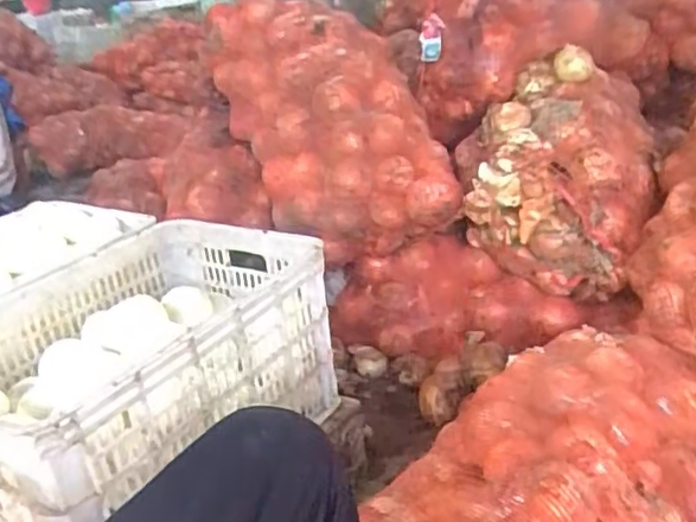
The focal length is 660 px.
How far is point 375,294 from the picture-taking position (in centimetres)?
131.5

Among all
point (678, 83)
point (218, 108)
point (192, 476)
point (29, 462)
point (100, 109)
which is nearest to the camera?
point (192, 476)

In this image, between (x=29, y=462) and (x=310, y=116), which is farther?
(x=310, y=116)

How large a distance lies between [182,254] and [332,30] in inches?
19.06

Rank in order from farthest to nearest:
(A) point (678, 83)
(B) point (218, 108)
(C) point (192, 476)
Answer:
1. (A) point (678, 83)
2. (B) point (218, 108)
3. (C) point (192, 476)

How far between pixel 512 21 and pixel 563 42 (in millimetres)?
164

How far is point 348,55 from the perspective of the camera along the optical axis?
1205 mm

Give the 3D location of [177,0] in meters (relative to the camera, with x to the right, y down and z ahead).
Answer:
(-0.638, -0.971, 2.484)

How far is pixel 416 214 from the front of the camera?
120.6cm

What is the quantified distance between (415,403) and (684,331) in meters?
0.484

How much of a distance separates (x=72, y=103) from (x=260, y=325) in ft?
6.812

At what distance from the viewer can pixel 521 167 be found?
111.8 centimetres

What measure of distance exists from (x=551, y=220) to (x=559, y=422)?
1.462 ft

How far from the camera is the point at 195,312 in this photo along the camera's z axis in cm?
99.8

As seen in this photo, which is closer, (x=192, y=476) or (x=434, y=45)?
(x=192, y=476)

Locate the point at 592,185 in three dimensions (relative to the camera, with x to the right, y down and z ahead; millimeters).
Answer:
(404, -125, 1109)

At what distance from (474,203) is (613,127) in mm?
327

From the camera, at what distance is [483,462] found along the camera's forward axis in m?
0.768

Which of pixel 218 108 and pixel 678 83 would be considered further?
pixel 678 83

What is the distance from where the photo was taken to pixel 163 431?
757mm

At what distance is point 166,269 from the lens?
1.131 m

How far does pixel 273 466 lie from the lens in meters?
0.511

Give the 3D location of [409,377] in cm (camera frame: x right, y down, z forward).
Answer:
(11.8, 22.5, 127.6)
